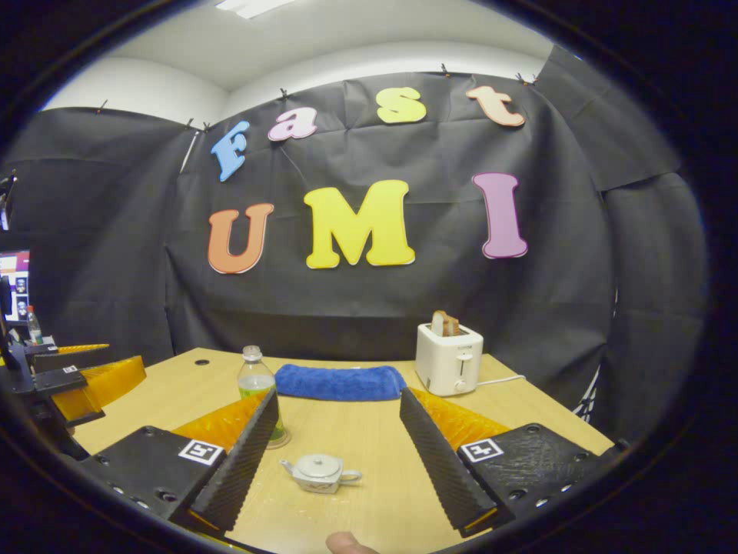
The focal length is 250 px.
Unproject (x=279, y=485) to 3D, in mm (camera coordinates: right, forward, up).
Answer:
(-120, 234, -350)

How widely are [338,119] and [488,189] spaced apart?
0.645 meters

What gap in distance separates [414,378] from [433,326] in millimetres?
187

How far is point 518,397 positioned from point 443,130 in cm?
97.7

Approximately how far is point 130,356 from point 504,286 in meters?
1.433

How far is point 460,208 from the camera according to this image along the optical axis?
0.745m

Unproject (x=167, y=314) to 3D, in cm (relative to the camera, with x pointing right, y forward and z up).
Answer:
(-89.7, 86.2, -16.8)

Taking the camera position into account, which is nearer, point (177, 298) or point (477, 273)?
point (477, 273)

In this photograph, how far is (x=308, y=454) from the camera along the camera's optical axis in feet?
1.088

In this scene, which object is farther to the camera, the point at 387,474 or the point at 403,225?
the point at 403,225

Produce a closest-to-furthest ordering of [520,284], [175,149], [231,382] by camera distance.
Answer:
[231,382], [520,284], [175,149]

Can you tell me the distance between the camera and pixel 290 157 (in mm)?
869

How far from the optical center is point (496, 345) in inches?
29.98

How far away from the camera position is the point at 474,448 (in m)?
0.063

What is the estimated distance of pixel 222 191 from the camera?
2.977 feet

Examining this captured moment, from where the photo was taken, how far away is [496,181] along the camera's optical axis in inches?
27.92

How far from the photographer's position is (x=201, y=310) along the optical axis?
88.6 centimetres
